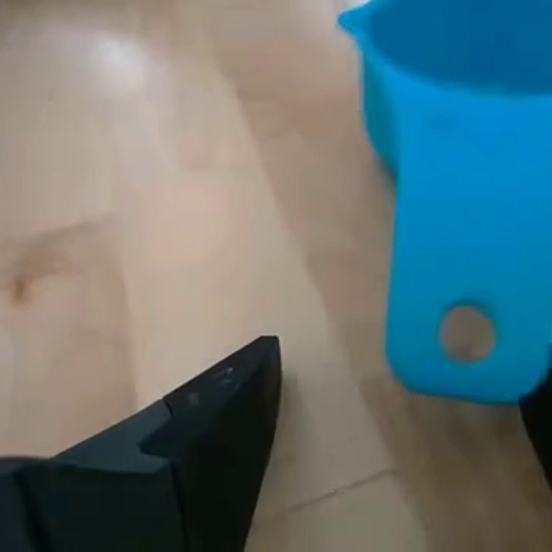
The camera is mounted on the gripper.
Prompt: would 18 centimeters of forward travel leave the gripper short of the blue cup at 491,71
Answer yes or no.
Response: No.

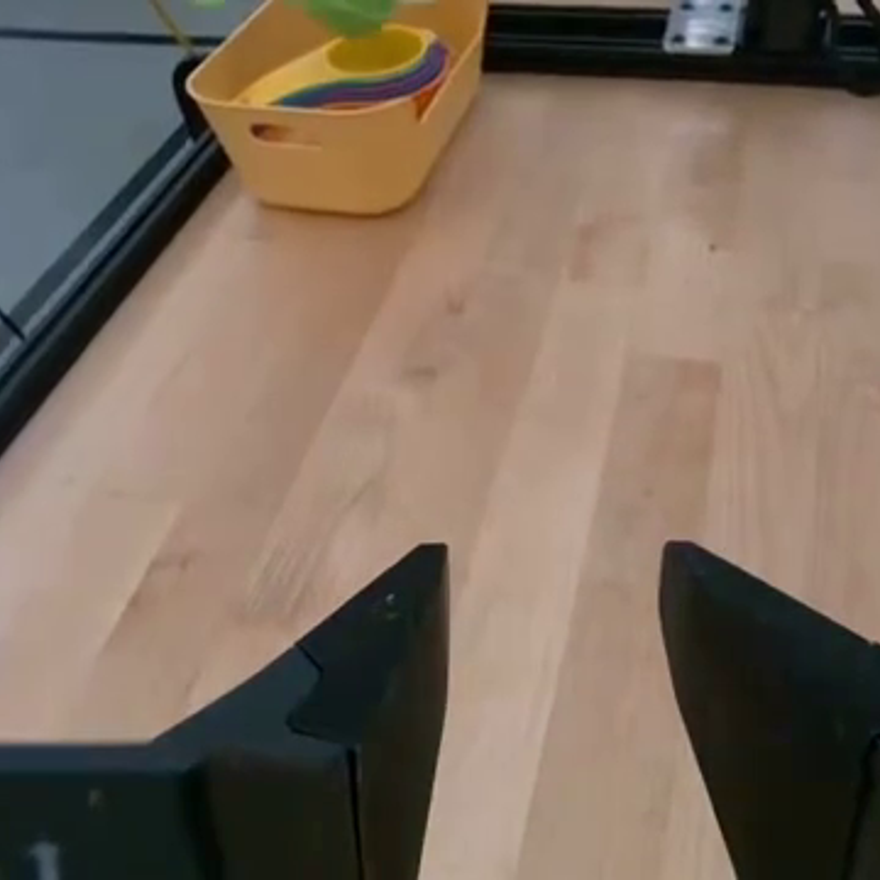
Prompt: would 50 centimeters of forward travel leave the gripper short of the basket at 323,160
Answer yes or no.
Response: No.

